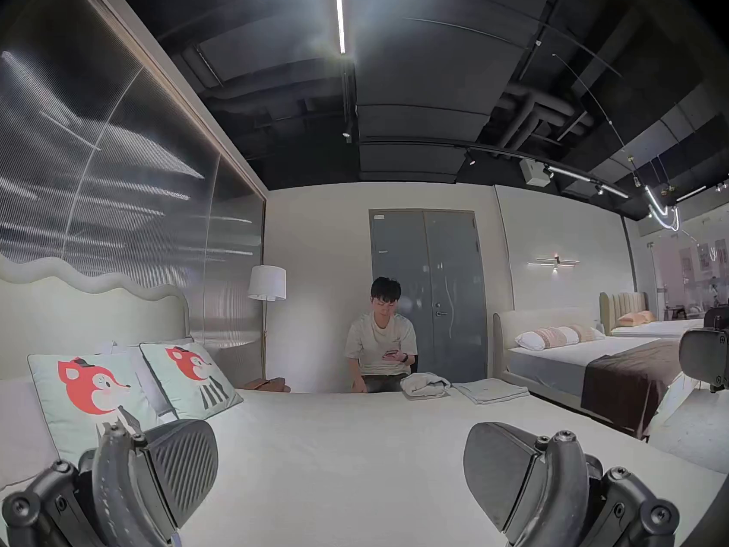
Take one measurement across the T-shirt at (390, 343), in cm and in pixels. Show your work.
Real size ≈ 49.5 cm
Opposite edges: (346, 342), (416, 345)
Size in the image = sqrt((416 - 346)^2 + (345 - 342)^2) = 70 px
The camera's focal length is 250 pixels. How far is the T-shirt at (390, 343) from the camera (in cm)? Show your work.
Distance = focal length * real size / size in the image = 250 * 49.5 / 70 = 176.8 cm
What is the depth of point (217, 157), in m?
1.81
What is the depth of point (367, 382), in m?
1.57
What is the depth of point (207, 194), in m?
1.74
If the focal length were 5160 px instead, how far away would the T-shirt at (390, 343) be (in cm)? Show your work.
Distance = focal length * real size / size in the image = 5160 * 49.5 / 70 = 3648.9 cm
